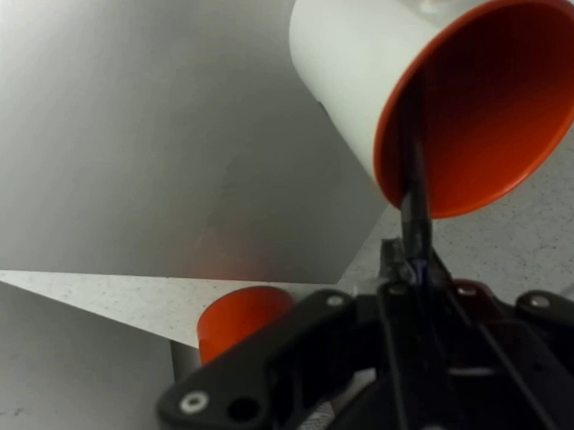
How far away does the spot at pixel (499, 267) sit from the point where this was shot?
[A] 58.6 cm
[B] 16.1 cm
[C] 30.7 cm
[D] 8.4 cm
C
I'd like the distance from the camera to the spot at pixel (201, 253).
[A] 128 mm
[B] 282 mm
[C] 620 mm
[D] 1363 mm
B
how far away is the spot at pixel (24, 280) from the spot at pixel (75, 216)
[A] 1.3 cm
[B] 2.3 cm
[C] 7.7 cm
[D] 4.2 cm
C
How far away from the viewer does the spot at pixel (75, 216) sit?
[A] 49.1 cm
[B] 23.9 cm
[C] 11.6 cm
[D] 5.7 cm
B
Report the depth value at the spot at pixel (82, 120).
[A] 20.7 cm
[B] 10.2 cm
A
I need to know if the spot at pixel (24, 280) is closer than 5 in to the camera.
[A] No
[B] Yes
A
